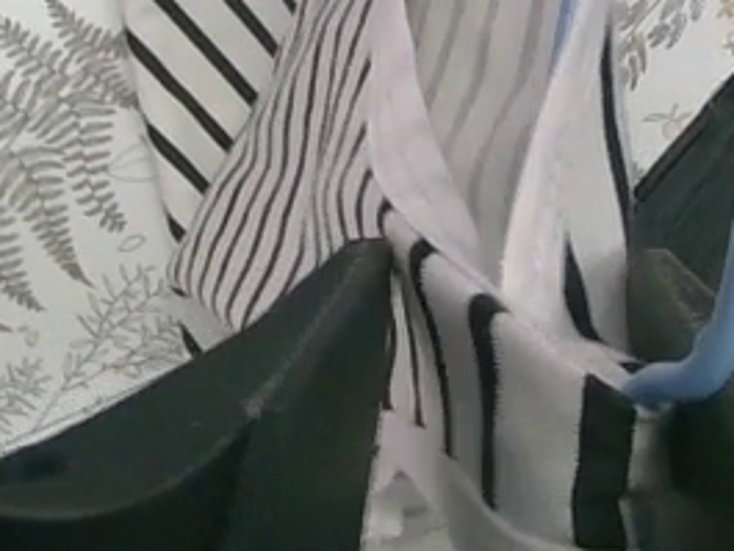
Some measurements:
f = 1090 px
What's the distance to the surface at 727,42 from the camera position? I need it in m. Estimated at 0.46 metres.
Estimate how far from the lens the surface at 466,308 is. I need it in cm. Its depth is about 13 centimetres.
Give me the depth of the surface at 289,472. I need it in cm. Somewhere near 9 centimetres.
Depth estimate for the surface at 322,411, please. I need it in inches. About 4 inches from the camera.
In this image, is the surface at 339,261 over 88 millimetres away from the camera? Yes
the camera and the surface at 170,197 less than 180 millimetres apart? No
